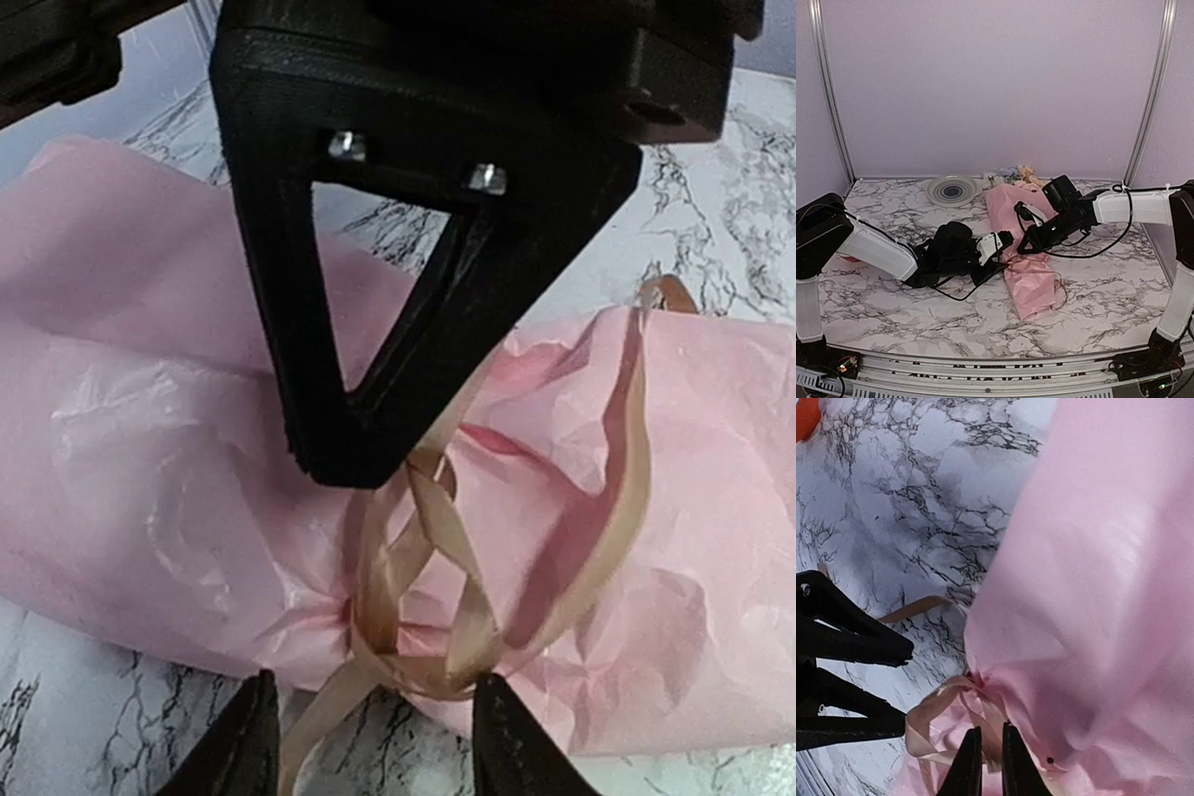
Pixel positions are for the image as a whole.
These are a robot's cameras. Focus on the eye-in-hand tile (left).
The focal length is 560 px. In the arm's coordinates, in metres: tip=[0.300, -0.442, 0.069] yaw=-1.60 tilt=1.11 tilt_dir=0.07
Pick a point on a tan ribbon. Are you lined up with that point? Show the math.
Tan ribbon: pixel (375, 621)
Spot straight below the gripper: (418, 729)
Offset right in the picture ≈ -0.003 m
Offset up in the picture ≈ 0.021 m
Picture right, in the arm's axes = (cos(yaw), sin(yaw)) = (cos(-1.60), sin(-1.60)) = (-0.029, -1.000)
Picture up, in the arm's axes = (-sin(yaw), cos(yaw)) = (1.000, -0.029)
Move = offset right · picture right + offset up · picture up = -0.003 · (-0.029, -1.000) + 0.021 · (1.000, -0.029) = (0.021, 0.002) m
New position = tip + move = (0.300, -0.442) + (0.021, 0.002) = (0.321, -0.440) m
Length of the move = √(0.021² + 0.002²) = 0.021 m
Lined up (within 0.02 m)? 0.021 ≥ 0.02, so no
